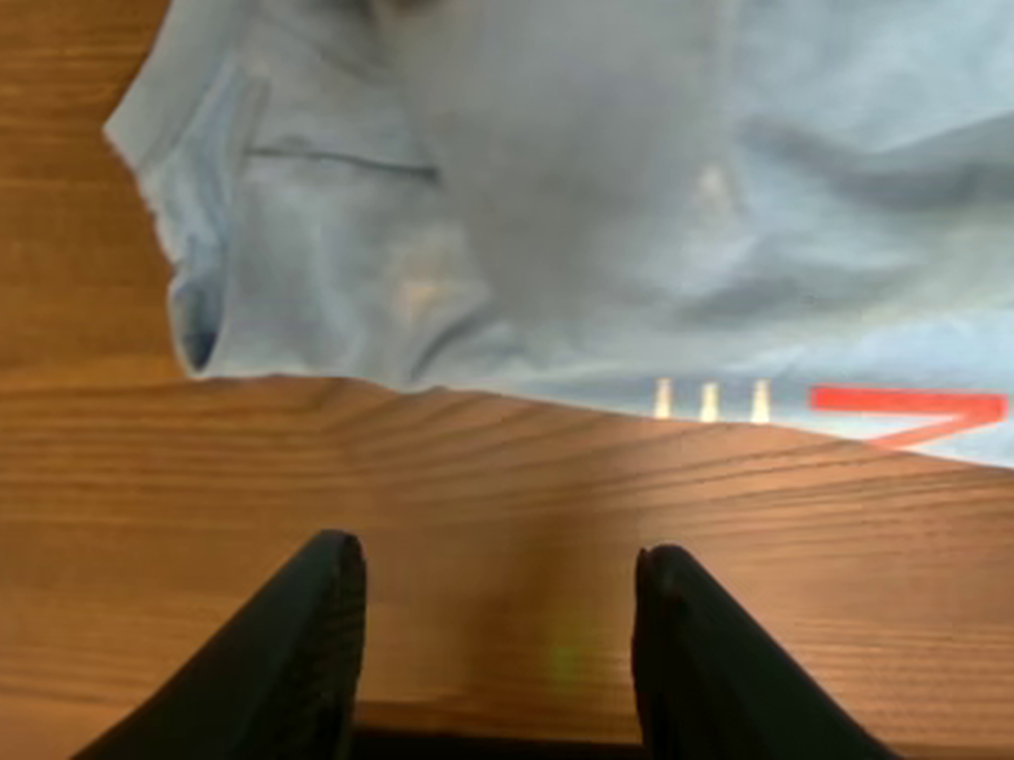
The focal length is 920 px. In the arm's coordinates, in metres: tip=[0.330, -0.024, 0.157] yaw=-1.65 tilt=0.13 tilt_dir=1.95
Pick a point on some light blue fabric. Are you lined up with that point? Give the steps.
Light blue fabric: at (747, 83)
Going straight down, the gripper lands at: (578, 75)
Error right in the image ~ 0.043 m
Error up in the image ~ 0.000 m
Image right, in the arm's axes = (cos(yaw), sin(yaw)) = (cos(-1.65), sin(-1.65)) = (-0.079, -0.997)
Image up, in the arm's axes = (-sin(yaw), cos(yaw)) = (0.997, -0.079)
Move = error right * image right + error up * image up = 0.043 * (-0.079, -0.997) + 0.000 * (0.997, -0.079) = (-0.003, -0.043) m
Goal = tip + move = (0.330, -0.024) + (-0.003, -0.043) = (0.327, -0.067) m
Distance to move = sqrt((-0.003)**2 + (-0.043)**2) = 0.043 m
Lined up (within 0.02 m)? 0.043 >= 0.02, so no
